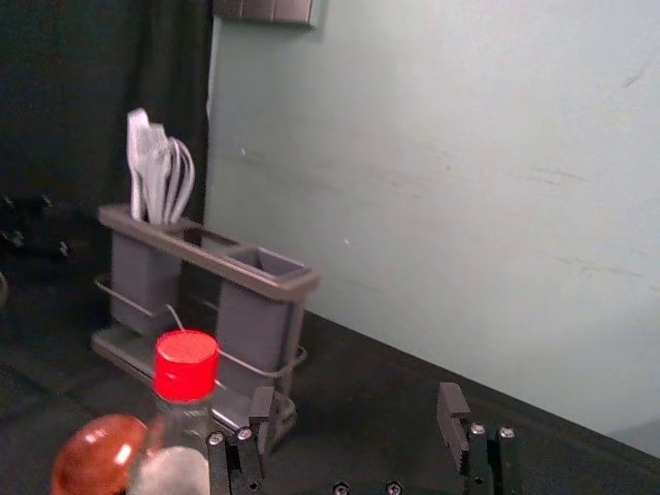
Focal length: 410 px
Estimate how far from the lens the red cap is.
Answer:
The camera is 0.186 m from the red cap.
width of the red cap?
Answer:
Maybe 0.027 m.
